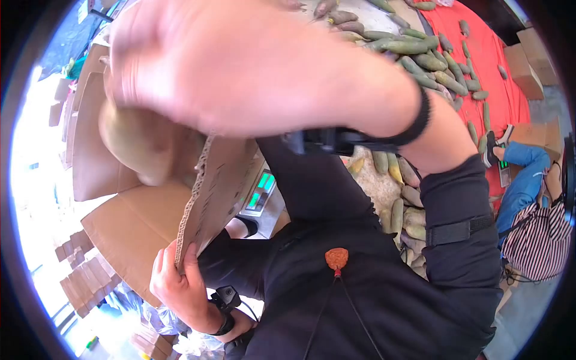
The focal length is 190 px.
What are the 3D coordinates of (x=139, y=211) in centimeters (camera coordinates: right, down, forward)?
(-38.1, 7.6, 32.1)

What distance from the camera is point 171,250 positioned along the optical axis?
0.560ft

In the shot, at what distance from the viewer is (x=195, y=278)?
0.594 feet

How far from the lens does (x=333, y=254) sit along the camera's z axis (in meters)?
0.259

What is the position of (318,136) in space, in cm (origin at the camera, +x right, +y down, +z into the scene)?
(1.6, -3.2, 13.6)

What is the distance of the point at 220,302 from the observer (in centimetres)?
25.0

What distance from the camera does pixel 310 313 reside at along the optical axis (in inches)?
6.92

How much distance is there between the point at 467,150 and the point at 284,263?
331 millimetres

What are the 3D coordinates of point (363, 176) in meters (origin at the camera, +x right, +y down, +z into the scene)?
(0.273, -0.014, 0.722)

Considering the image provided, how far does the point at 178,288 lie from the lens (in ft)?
0.503

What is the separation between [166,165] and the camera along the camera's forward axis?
0.200m

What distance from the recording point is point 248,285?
401 mm

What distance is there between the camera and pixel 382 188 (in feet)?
2.412
